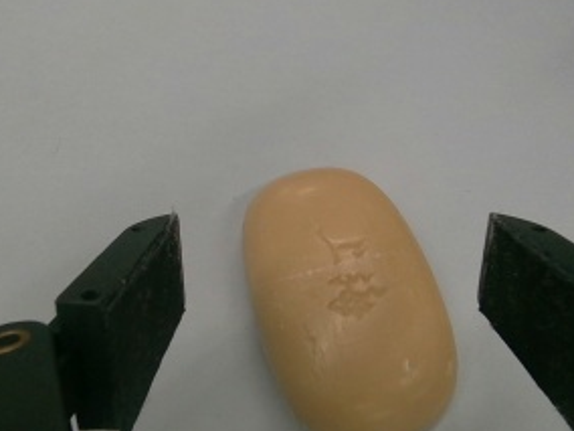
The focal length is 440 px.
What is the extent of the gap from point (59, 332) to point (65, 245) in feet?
0.354

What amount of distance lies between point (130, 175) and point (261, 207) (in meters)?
0.065

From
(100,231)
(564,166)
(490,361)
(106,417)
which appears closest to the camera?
(106,417)

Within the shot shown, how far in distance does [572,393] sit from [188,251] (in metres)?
0.124

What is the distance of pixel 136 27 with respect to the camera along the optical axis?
22.8cm

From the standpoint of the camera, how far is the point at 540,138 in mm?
194

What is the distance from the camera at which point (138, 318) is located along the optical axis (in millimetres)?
76

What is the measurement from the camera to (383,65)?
216mm

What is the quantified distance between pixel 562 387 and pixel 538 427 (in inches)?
3.01

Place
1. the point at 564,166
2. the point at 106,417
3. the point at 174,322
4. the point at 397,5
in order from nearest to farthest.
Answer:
the point at 106,417
the point at 174,322
the point at 564,166
the point at 397,5

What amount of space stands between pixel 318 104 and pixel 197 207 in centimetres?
7.5

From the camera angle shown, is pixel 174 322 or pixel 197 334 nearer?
pixel 174 322

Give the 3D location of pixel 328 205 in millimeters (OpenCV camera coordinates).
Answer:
(14, -3, 146)

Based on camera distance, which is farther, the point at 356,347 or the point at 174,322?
the point at 356,347

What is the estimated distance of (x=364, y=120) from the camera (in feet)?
0.647

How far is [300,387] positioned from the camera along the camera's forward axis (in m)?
0.122

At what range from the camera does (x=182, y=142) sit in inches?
7.44

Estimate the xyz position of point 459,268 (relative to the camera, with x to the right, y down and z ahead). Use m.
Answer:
(0.063, 0.019, 0.161)

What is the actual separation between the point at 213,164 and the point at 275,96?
4.8 centimetres

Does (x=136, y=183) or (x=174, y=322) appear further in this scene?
(x=136, y=183)

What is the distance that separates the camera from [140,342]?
0.249 feet

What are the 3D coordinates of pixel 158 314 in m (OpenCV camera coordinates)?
(-0.025, 0.019, 0.084)

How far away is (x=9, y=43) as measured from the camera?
8.66 inches
